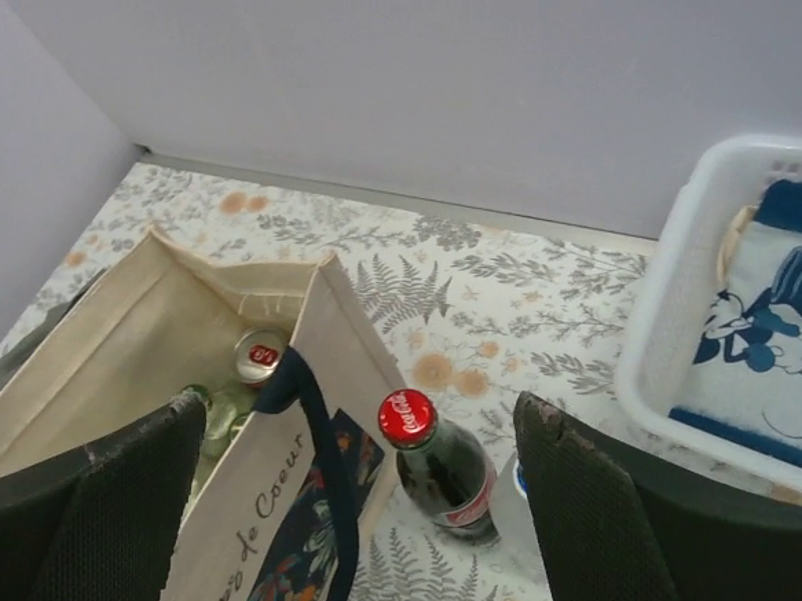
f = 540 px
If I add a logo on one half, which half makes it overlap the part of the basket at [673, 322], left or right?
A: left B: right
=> B
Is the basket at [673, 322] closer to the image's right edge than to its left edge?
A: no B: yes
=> B
